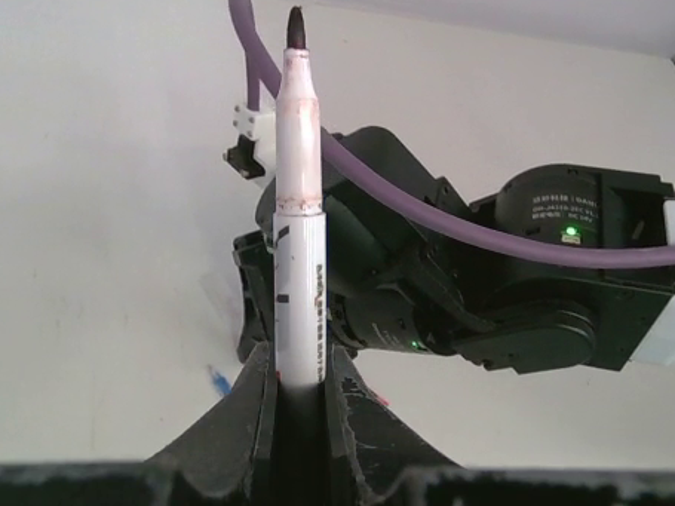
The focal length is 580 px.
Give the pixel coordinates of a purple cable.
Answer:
(423, 205)

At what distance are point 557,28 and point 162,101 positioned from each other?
631mm

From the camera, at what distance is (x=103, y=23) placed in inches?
24.04

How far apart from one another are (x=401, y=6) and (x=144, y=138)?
441 millimetres

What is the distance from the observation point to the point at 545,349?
23.7 centimetres

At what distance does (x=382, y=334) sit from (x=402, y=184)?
82 millimetres

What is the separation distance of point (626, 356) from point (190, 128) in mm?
446

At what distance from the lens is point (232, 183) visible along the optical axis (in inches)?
21.28

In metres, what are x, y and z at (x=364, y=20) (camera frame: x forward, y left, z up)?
(0.765, -0.033, 0.300)

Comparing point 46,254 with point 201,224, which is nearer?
point 46,254

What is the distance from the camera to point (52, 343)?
15.88 inches

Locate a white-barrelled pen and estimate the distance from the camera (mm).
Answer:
[300, 227], 105 mm

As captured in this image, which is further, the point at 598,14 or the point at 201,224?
the point at 598,14

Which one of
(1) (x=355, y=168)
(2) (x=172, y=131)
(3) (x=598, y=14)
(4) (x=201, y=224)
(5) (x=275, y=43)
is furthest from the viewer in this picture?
(3) (x=598, y=14)

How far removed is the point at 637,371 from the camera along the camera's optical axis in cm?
56.9

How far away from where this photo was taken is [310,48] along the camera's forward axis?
2.278ft

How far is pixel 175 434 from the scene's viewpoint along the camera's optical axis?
0.40m

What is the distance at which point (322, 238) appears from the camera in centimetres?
10.9

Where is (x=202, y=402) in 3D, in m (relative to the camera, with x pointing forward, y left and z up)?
(0.415, 0.099, -0.110)
